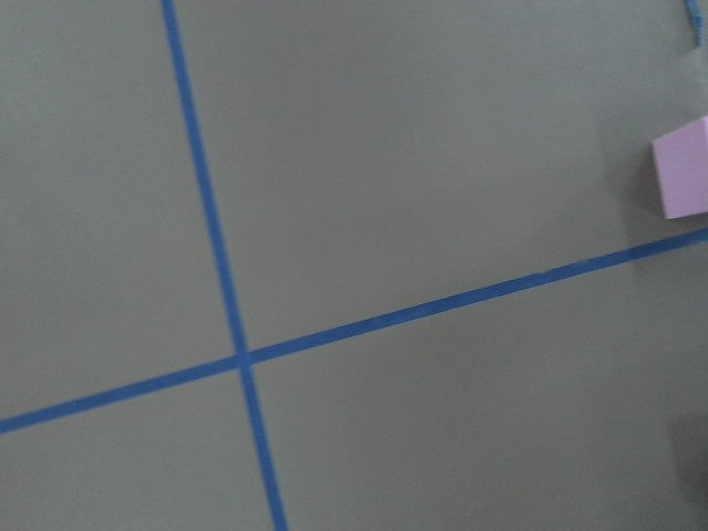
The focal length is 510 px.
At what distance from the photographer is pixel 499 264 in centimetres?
38.8

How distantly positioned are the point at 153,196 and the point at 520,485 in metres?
0.349

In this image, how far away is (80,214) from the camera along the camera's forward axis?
1.275ft

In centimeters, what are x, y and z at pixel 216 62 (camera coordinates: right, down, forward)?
(-10.6, -15.8, 39.5)

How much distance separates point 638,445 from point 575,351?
0.083 m

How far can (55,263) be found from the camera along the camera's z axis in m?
0.386

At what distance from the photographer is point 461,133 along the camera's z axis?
1.290 feet

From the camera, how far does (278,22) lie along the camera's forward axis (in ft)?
1.302

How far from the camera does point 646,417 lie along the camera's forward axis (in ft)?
1.252

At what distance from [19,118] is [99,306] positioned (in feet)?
0.518

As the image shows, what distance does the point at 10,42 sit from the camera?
0.396 meters

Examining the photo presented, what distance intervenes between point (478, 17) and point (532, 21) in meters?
0.042

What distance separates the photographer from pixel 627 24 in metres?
0.398

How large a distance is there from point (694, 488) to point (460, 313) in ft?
0.708

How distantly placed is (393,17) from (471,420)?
1.026 feet

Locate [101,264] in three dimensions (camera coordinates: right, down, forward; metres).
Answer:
(-0.190, -0.003, 0.387)

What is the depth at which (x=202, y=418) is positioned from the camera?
380 millimetres

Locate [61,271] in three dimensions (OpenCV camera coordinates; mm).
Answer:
(-220, 2, 386)
